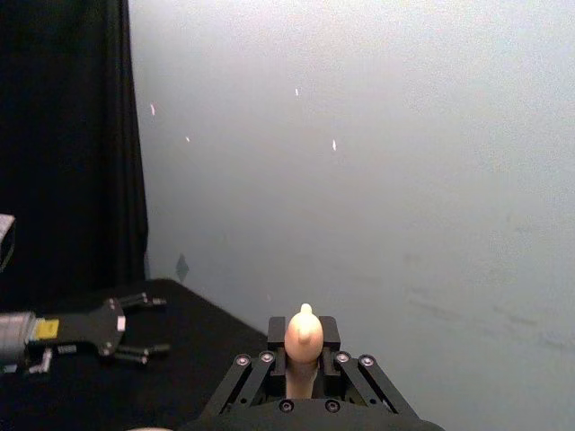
The z-distance from the camera to the surface at [289, 301] is 62.7 centimetres.
The distance from the camera to the surface at [437, 305] minus the distance to the surface at [513, 143] comes out to 7.8 centimetres.
From the viewpoint of this photo, the surface at [540, 197] is 34.2 centimetres away.
Measured from the camera, the surface at [33, 75] is 86.5 centimetres away.
From the camera's viewpoint, the farther of the surface at [123, 129] and the surface at [382, 381] is the surface at [123, 129].
From the surface at [123, 129] to the surface at [437, 305] it is 91.5 centimetres.
The estimated distance from the surface at [513, 143] to the surface at [382, 381] is 33.0 centimetres.
The direct distance between the surface at [33, 75] and the surface at [289, 301] works out to 83.7 centimetres.
